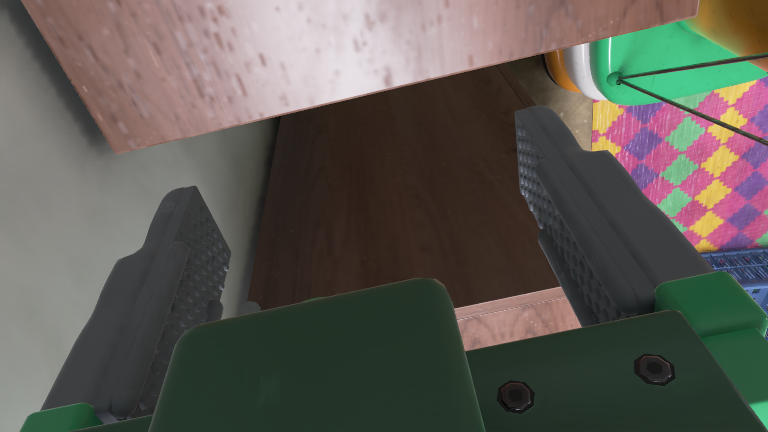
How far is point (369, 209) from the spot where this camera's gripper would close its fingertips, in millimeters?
547

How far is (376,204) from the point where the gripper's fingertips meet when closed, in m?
0.55

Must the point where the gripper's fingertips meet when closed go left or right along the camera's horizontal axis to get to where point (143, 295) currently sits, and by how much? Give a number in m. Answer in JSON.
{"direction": "left", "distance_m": 0.048}

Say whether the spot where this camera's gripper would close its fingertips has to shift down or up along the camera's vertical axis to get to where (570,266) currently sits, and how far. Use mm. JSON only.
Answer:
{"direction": "down", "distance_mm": 21}

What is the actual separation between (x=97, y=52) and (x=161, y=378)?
0.32 m

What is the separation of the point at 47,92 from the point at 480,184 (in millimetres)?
499

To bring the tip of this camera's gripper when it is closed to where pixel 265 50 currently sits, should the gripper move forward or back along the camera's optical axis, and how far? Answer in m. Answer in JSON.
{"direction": "forward", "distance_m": 0.203}

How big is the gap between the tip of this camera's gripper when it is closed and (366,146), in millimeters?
696

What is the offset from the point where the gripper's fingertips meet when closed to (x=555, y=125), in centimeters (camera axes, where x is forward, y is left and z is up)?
(-2.4, -5.1, 1.5)

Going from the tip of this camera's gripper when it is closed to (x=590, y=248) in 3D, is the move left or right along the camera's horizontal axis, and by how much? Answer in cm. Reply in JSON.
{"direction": "right", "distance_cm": 4.6}

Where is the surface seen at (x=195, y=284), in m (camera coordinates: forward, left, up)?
(0.138, 0.051, -0.018)

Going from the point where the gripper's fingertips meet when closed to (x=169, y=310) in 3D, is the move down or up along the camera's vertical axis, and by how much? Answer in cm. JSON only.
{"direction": "down", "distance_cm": 3.0}

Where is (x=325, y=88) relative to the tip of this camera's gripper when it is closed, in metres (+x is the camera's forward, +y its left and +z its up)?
(0.223, 0.037, 0.086)

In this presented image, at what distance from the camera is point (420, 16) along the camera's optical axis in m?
0.36

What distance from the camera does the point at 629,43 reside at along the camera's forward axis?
87.8 cm

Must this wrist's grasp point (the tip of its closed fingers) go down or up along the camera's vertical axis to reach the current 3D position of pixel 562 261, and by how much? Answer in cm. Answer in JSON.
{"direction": "down", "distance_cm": 2.0}

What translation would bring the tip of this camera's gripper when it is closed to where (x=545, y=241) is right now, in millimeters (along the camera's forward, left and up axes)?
(-23, -49, -16)

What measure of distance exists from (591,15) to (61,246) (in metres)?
0.40

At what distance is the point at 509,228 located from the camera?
2.013 feet

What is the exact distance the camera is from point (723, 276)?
0.08 m
